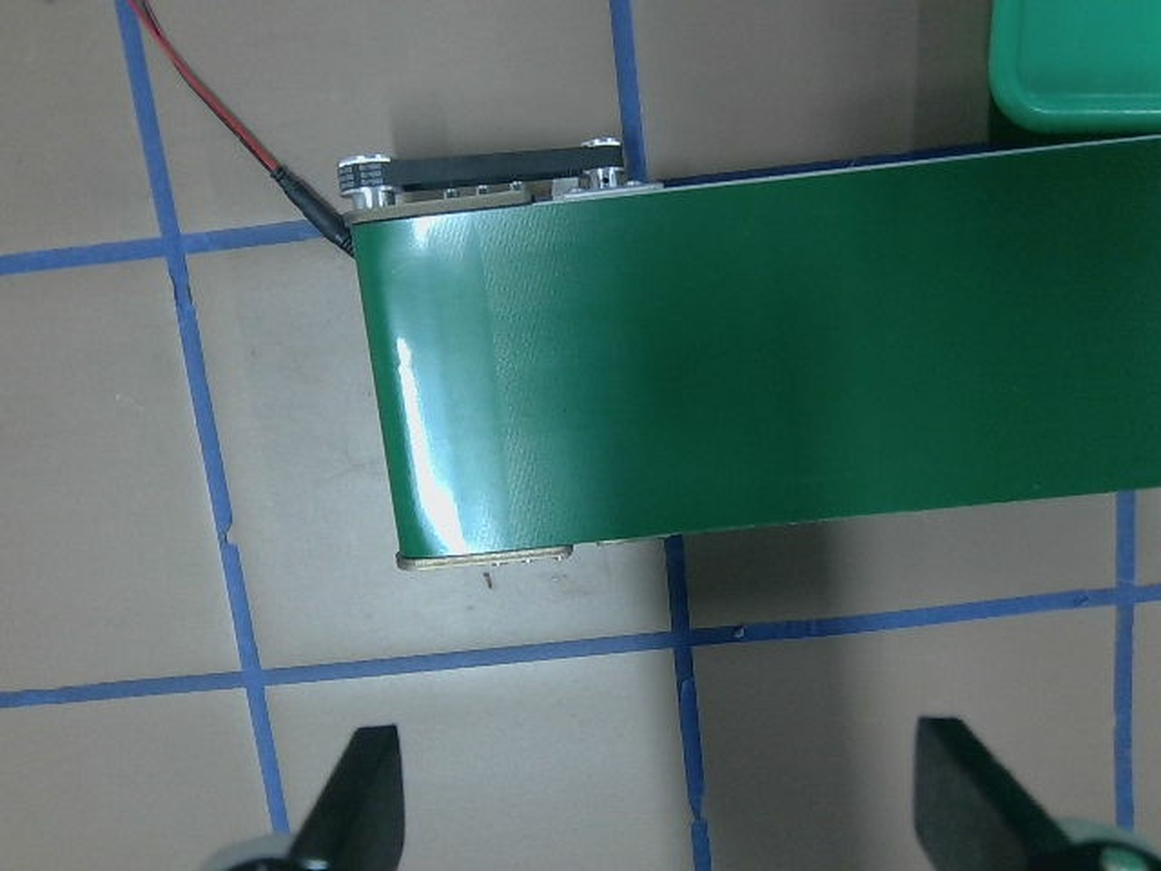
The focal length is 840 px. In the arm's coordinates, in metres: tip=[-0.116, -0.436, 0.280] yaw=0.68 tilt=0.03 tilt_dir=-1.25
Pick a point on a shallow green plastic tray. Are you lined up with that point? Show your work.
Shallow green plastic tray: pixel (1074, 62)
Spot straight below the gripper: (622, 499)
Error right in the picture: about 0.222 m
Error up in the picture: about 0.197 m
Picture right, in the arm's axes = (cos(yaw), sin(yaw)) = (cos(0.68), sin(0.68)) = (0.778, 0.629)
Picture up, in the arm's axes = (-sin(yaw), cos(yaw)) = (-0.629, 0.778)
Move = error right * picture right + error up * picture up = 0.222 * (0.778, 0.629) + 0.197 * (-0.629, 0.778) = (0.049, 0.293) m
New position = tip + move = (-0.116, -0.436) + (0.049, 0.293) = (-0.067, -0.143) m
Length of the move = sqrt(0.049^2 + 0.293^2) = 0.297 m
Lined up (within 0.02 m)? 0.297 >= 0.02, so no
